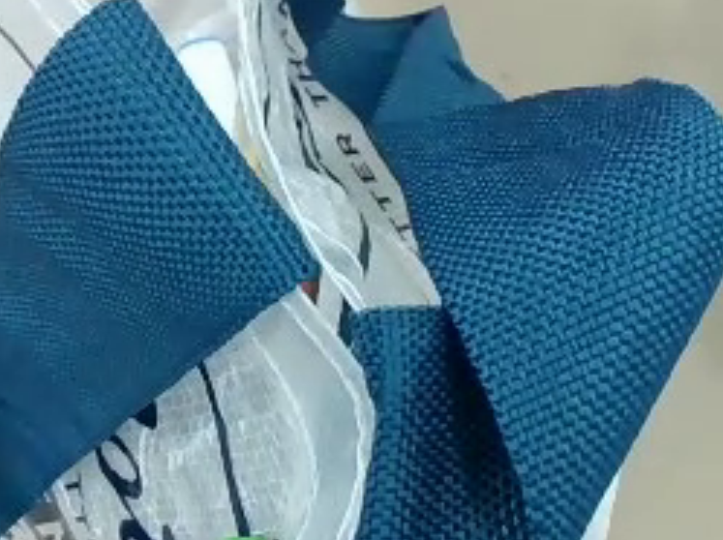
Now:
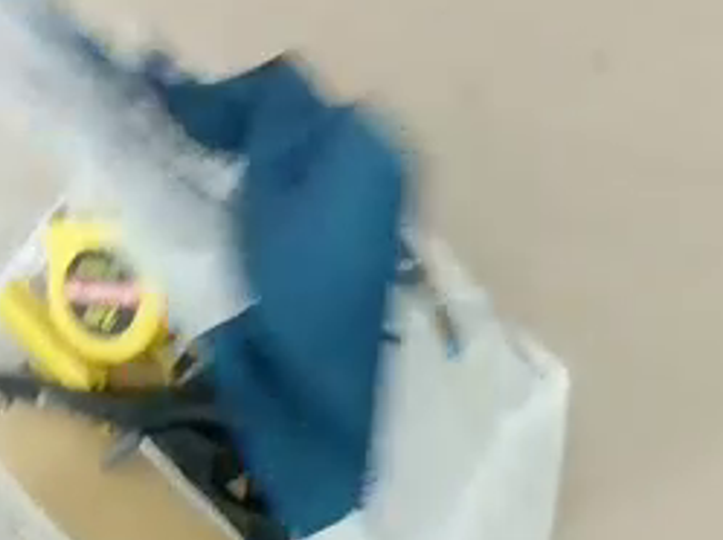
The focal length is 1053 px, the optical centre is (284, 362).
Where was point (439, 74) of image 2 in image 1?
out of view
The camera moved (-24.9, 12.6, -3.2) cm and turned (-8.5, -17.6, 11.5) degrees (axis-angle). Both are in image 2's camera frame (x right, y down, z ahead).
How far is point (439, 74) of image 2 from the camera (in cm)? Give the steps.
In image 1: out of view, so can't triangulate
Estimated depth ≈ 47.2 cm
